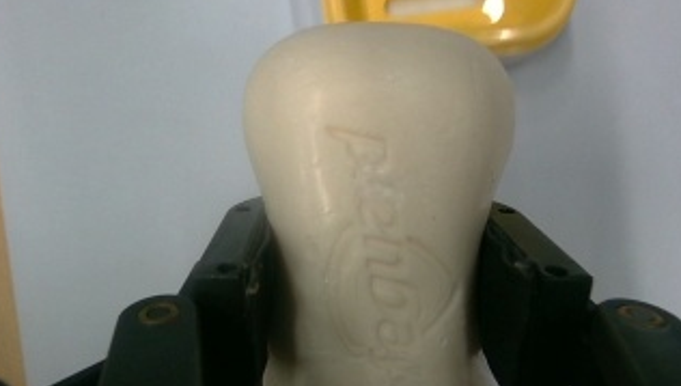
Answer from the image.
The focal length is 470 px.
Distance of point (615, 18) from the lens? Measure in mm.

About 214 millimeters.

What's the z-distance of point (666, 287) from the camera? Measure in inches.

About 8.4 inches.

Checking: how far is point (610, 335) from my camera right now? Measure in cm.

About 6.5 centimeters.

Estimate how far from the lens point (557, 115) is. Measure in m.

About 0.213 meters.

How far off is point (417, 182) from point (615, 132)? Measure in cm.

About 18.5 centimeters.

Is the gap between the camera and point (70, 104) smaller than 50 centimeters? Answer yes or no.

Yes.

